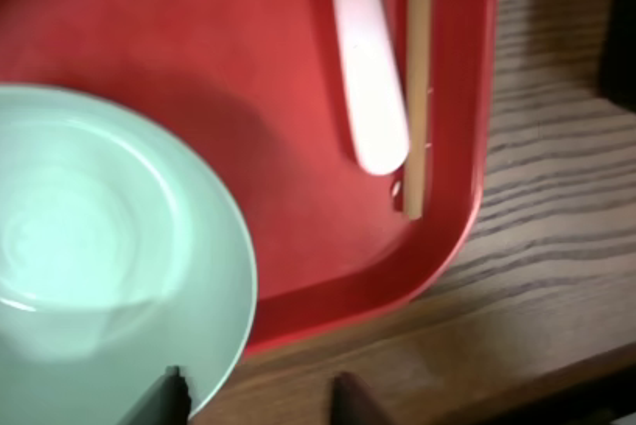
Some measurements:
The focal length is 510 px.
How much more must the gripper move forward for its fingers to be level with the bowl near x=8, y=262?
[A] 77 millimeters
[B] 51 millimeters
[A]

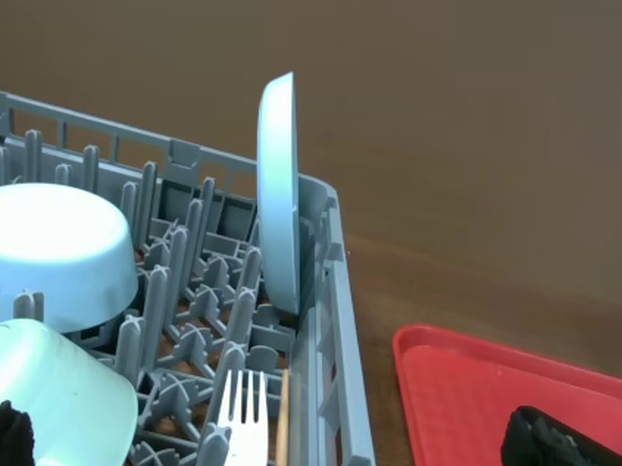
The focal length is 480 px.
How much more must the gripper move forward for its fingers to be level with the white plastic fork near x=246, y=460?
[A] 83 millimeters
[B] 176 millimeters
[A]

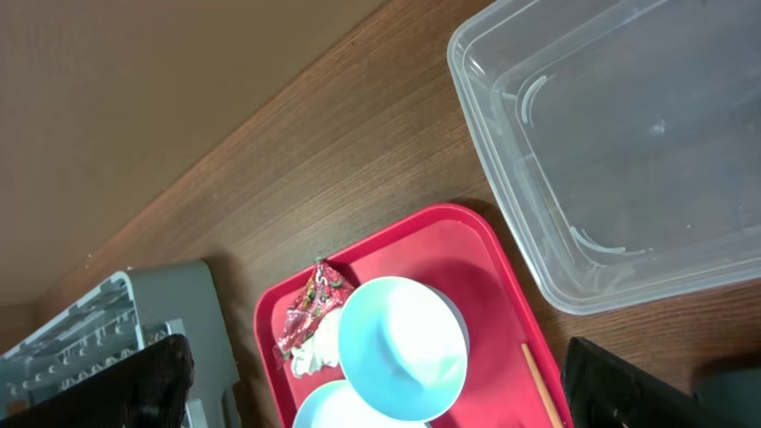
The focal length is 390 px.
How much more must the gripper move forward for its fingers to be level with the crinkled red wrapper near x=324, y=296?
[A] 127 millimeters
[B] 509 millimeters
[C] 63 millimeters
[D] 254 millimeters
[D]

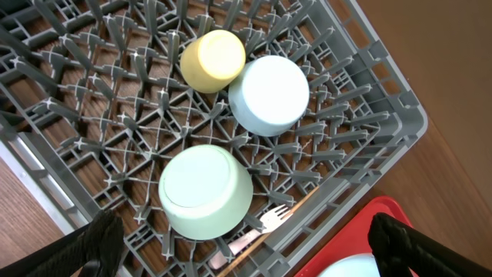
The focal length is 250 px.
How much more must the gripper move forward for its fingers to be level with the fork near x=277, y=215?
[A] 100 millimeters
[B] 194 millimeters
[B]

